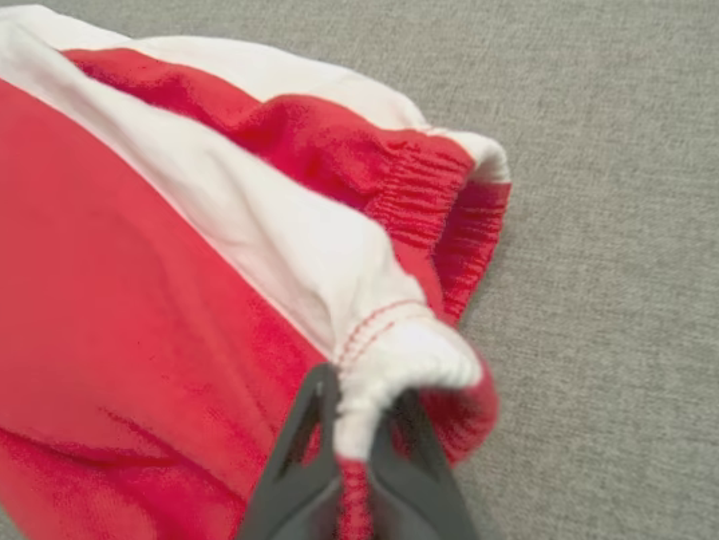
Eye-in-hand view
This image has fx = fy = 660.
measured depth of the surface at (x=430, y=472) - 8 centimeters
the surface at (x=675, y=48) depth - 20 centimeters
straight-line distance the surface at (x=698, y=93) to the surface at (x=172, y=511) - 18 centimeters
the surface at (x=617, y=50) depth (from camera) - 21 centimeters
